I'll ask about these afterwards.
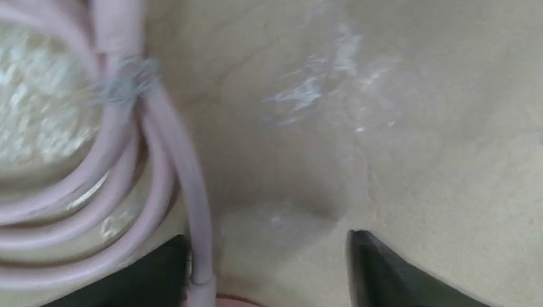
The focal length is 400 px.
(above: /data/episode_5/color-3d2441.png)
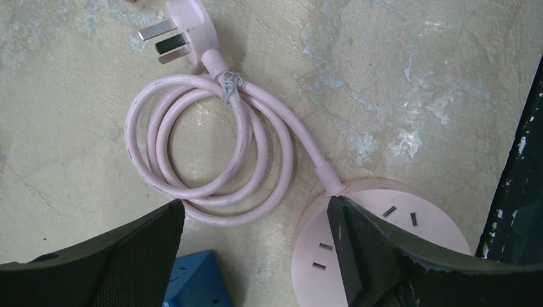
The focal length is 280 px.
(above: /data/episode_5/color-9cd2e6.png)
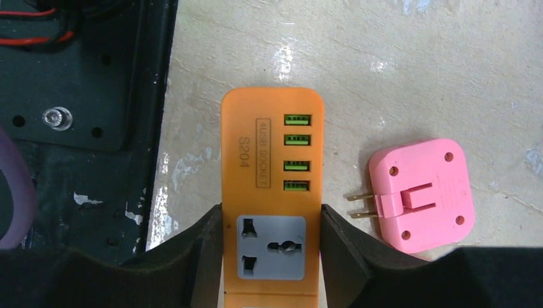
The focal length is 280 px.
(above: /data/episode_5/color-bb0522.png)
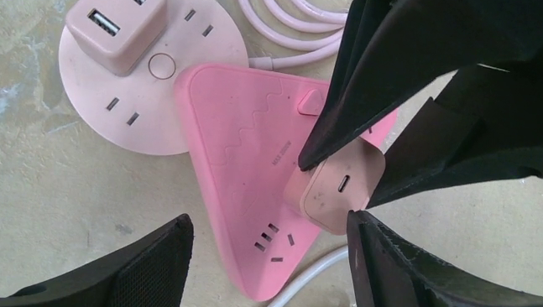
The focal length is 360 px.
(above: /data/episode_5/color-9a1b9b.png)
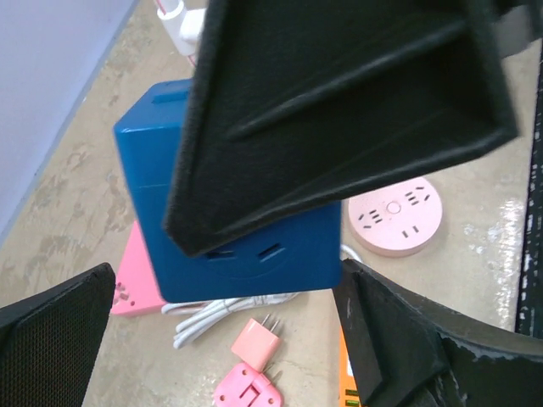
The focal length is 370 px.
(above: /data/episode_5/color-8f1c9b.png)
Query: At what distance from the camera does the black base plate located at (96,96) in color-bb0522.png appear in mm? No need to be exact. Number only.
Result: 152
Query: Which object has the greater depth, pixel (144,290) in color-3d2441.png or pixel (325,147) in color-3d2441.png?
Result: pixel (325,147) in color-3d2441.png
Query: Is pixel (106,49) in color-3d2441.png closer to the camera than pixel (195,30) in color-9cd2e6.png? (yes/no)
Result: Yes
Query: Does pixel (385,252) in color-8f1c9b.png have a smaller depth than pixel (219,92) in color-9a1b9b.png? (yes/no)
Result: No
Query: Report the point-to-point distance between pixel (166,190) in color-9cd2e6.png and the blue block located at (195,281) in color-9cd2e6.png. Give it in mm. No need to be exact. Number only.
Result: 61
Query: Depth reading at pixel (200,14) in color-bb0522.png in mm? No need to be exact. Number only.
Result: 165
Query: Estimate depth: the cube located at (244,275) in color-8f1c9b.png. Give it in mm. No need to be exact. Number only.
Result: 108
